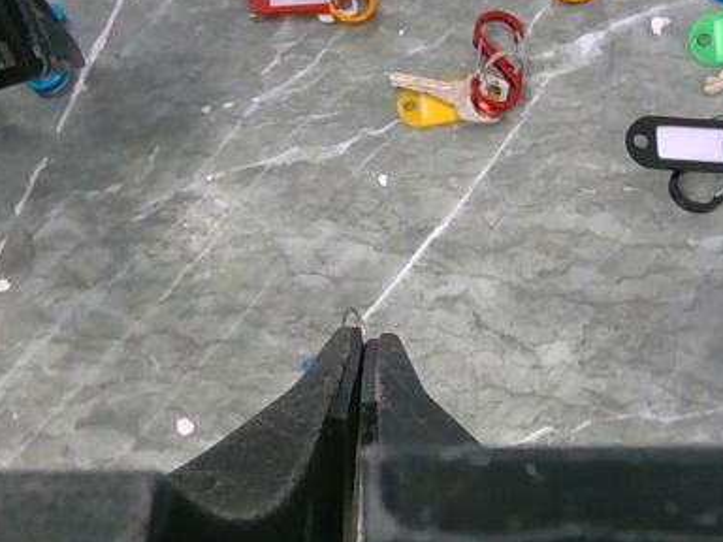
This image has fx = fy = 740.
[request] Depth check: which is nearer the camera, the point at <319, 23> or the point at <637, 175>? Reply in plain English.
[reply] Looks like the point at <637, 175>.
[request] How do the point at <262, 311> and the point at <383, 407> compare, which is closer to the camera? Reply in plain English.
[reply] The point at <383, 407> is nearer.
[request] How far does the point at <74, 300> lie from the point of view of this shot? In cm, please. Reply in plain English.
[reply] Around 33.0cm.
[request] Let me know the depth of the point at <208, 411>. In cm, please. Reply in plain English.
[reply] 30.3cm or so.
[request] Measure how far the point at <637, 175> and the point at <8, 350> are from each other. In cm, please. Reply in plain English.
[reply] I'd say 27.9cm.
